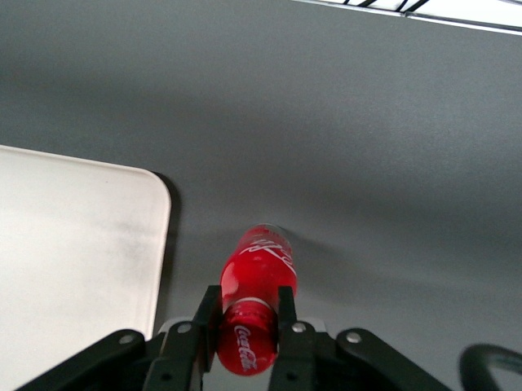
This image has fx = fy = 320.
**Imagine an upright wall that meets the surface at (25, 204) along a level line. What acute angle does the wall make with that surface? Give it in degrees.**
90°

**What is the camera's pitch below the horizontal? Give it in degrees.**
86°

